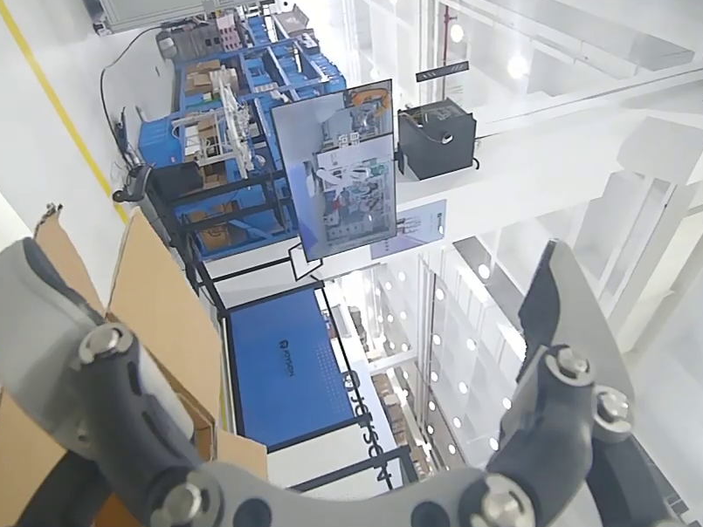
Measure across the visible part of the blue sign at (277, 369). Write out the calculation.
Real size ≈ 76.5 cm
Endpoints: (237, 381), (334, 353)
Apparent size = √((334 − 237)² + (381 − 353)²) = 101 px
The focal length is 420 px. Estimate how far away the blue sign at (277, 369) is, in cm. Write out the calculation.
Distance from the camera = focal length × real size ÷ apparent size = 420 × 76.5 ÷ 101 = 318.1 cm
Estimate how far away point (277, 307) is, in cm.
348.4
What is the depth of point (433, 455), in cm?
711.7
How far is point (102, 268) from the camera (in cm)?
198.9
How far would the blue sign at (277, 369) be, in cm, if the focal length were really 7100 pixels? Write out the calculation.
Distance from the camera = focal length × real size ÷ apparent size = 7100 × 76.5 ÷ 101 = 5377.7 cm
